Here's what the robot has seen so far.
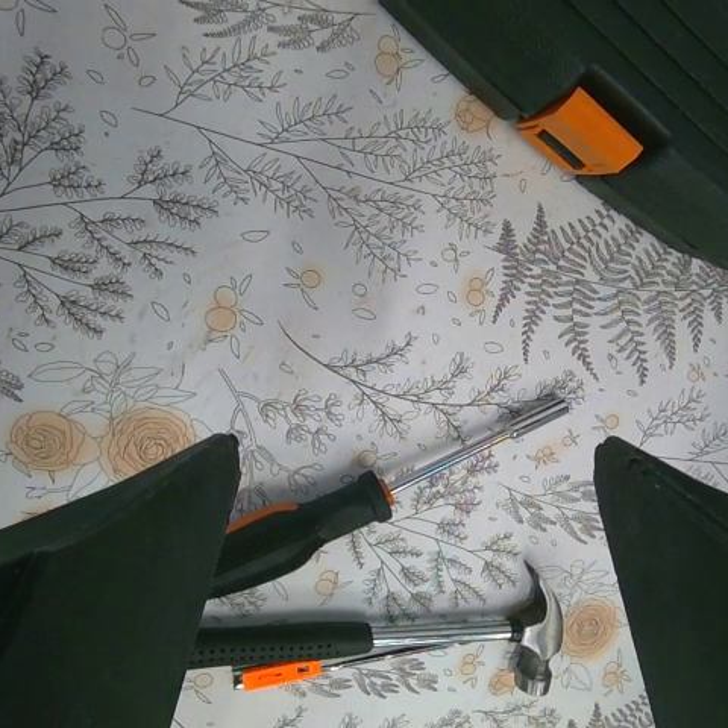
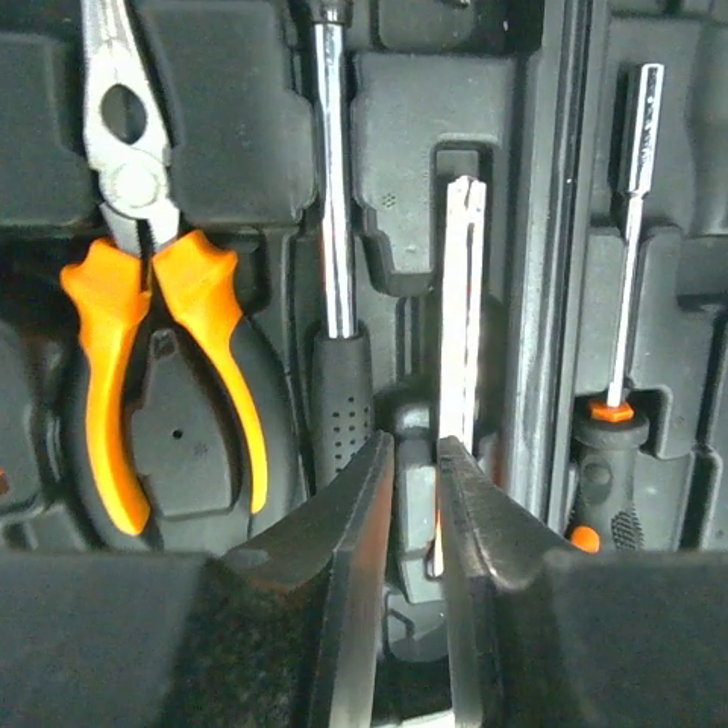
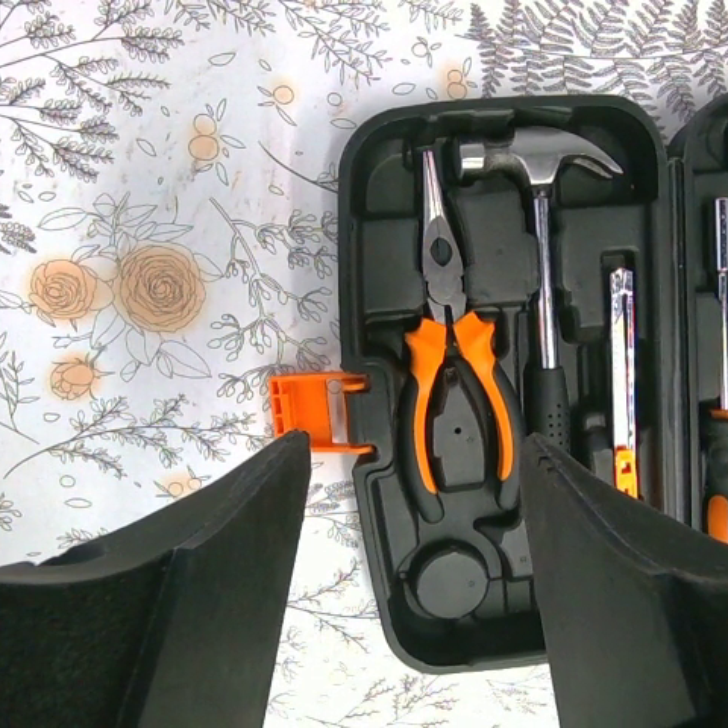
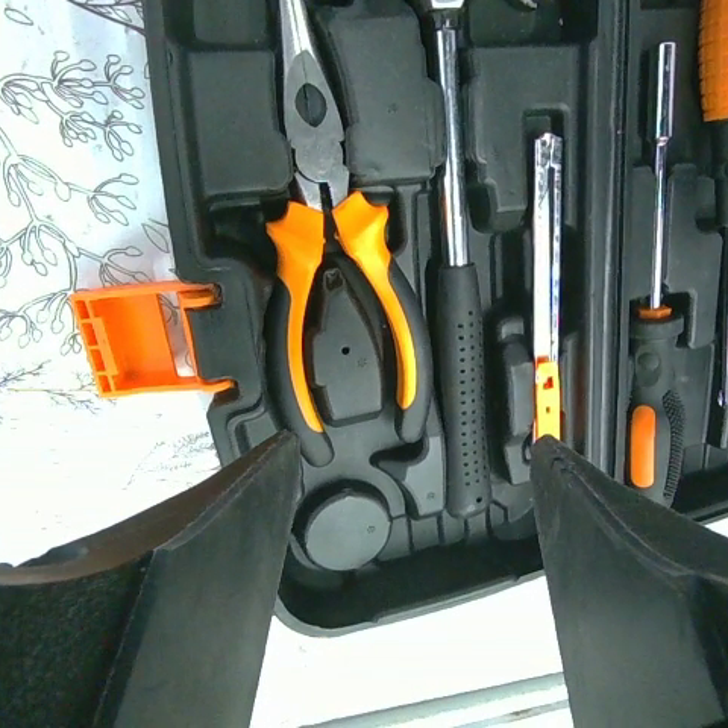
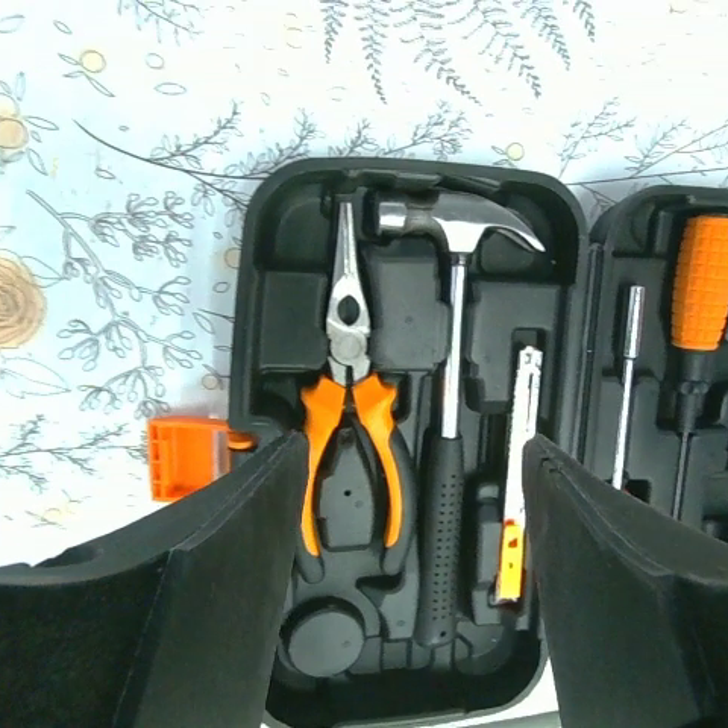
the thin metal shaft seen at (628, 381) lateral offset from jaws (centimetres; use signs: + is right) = +9.9
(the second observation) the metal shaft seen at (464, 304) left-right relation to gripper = right
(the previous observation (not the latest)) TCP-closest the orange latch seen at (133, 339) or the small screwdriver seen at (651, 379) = orange latch
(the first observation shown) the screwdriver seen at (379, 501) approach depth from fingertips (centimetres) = 4.4
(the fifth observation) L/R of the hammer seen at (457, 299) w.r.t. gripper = right
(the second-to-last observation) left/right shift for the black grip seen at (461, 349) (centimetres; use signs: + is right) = +1.7
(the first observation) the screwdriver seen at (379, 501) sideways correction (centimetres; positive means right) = -1.8
